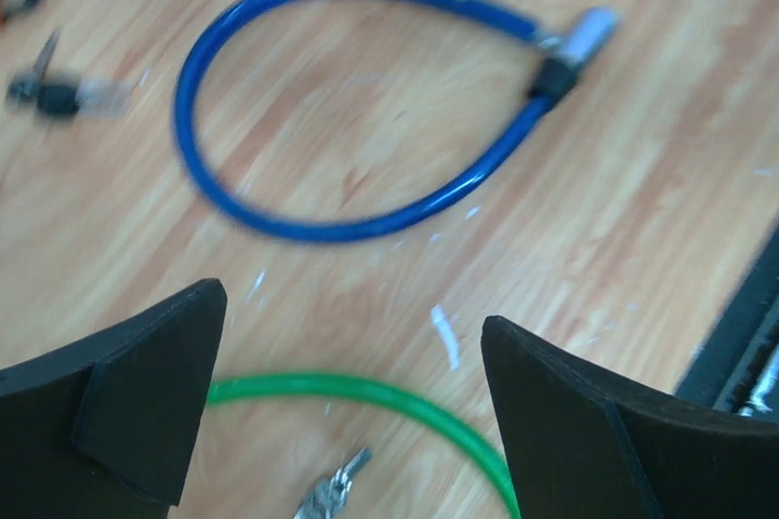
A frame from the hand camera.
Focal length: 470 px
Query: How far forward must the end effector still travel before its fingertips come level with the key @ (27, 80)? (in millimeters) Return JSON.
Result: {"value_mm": 185}
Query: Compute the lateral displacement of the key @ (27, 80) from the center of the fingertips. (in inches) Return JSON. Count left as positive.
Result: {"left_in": 7.9}
